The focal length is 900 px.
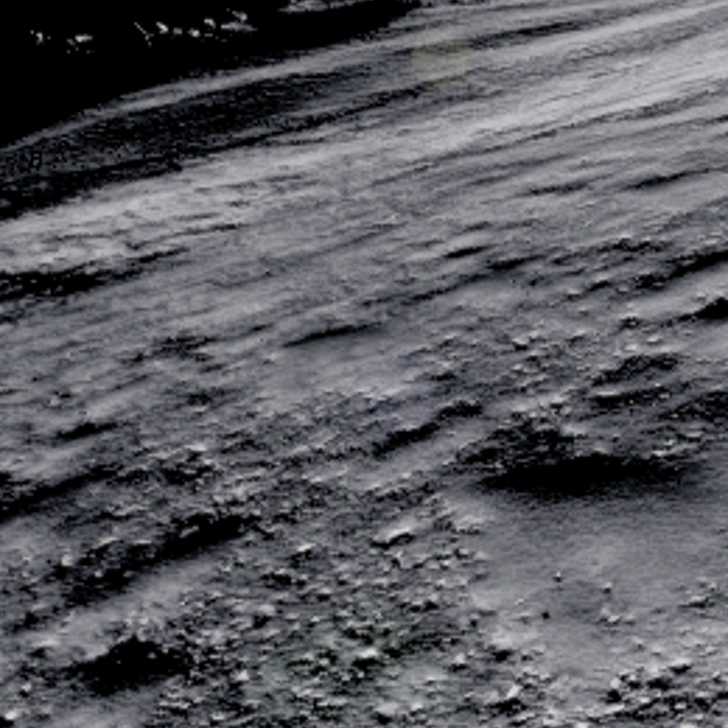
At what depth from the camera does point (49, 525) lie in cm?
694

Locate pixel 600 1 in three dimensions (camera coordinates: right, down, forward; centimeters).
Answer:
(1657, -2536, 5832)

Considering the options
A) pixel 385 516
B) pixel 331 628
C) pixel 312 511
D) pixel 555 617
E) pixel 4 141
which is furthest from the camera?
pixel 4 141

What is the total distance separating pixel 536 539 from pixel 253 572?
1616mm

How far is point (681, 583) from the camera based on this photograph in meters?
3.71

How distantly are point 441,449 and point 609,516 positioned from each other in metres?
1.44

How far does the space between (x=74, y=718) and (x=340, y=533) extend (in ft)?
4.88

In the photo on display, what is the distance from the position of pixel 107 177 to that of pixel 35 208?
3.21 metres

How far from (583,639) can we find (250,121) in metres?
39.7

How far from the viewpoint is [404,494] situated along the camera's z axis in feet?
17.1

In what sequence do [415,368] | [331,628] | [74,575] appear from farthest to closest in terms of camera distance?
1. [415,368]
2. [74,575]
3. [331,628]

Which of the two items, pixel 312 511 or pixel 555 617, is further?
pixel 312 511

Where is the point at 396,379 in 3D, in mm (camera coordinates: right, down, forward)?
(256, 70, 6840)

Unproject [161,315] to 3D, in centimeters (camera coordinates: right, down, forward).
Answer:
(-266, -73, 1212)

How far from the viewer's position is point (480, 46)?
152ft

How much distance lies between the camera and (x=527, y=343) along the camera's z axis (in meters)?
6.52

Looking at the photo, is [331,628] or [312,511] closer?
[331,628]

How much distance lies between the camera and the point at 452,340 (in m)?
7.16

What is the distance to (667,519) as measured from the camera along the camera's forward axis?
13.4 feet

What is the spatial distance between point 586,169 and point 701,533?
27.5 feet

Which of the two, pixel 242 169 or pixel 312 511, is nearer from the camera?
pixel 312 511

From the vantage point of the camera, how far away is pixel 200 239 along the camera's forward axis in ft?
59.8

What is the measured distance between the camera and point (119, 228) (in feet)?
77.0
